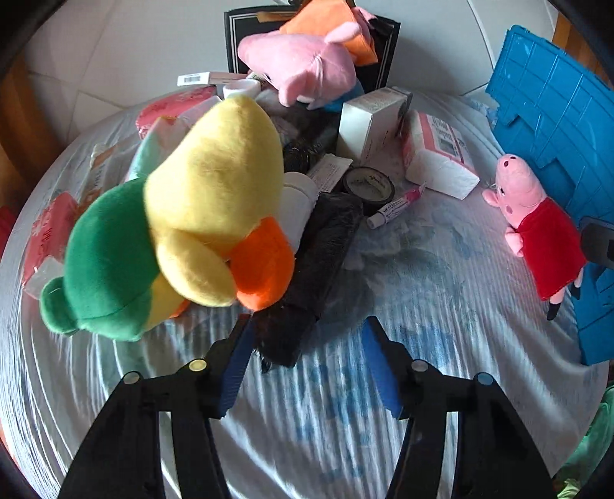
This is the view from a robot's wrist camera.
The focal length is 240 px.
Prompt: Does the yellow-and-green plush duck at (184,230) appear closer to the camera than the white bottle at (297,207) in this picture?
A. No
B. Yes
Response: B. Yes

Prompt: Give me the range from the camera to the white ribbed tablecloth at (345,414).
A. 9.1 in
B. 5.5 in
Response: B. 5.5 in

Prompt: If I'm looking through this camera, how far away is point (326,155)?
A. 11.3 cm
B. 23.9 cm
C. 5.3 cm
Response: B. 23.9 cm

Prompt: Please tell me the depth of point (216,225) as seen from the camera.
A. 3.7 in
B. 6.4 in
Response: A. 3.7 in

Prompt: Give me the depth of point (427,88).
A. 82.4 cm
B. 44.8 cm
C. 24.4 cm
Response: B. 44.8 cm

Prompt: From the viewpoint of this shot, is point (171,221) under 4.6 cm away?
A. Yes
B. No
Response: B. No

